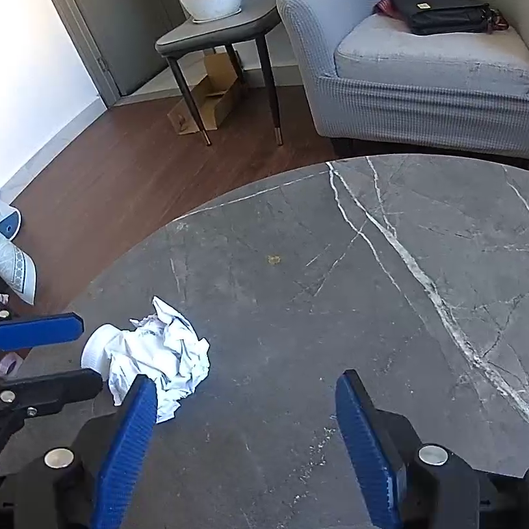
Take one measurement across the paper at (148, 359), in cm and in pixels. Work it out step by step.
True size ≈ 4.5 cm
Opposite edges: (118, 334), (190, 393)
Apparent size = sqrt((190 - 118)^2 + (393 - 334)^2) = 93 px
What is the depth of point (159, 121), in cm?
173.9
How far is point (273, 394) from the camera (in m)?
0.180
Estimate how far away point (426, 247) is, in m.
0.207
